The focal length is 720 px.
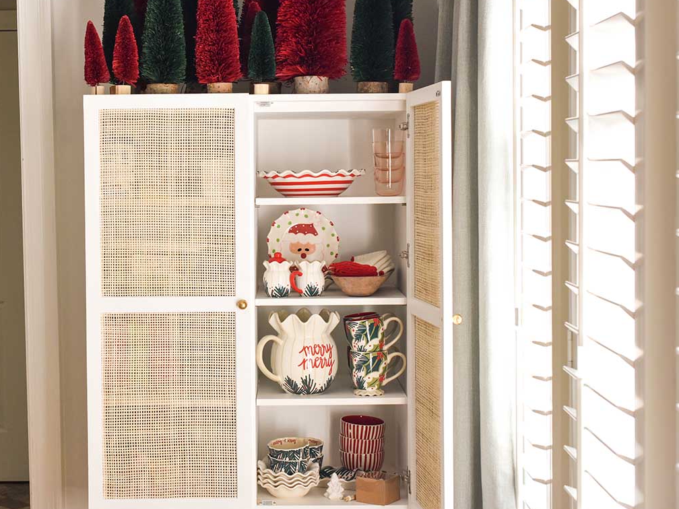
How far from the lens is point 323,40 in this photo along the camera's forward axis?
2102 millimetres

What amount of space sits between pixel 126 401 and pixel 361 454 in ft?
2.44

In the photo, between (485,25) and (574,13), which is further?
(485,25)

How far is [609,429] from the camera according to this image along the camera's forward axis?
122 cm

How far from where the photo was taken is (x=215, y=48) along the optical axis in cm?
207

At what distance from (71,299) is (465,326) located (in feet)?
4.43

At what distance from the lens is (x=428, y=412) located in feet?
6.47

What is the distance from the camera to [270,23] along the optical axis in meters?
2.29

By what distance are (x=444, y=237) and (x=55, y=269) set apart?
4.48 ft

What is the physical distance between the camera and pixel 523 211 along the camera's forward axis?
1771mm

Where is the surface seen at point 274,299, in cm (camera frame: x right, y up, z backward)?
(-19, -13, -211)

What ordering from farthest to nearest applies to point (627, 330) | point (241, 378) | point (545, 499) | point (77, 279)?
1. point (77, 279)
2. point (241, 378)
3. point (545, 499)
4. point (627, 330)

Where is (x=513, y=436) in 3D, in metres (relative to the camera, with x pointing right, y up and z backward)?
(0.44, -0.47, -1.85)

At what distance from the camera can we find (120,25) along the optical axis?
2.02m

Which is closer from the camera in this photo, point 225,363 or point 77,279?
point 225,363

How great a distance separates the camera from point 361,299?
83.6 inches

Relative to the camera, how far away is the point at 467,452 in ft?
6.47

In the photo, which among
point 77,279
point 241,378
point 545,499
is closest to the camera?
point 545,499

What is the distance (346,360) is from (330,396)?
30 cm

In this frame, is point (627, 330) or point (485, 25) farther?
point (485, 25)

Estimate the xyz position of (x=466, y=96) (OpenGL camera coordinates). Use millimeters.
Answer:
(341, 425, -1934)

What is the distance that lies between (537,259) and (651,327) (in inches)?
30.3

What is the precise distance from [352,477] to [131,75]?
138cm
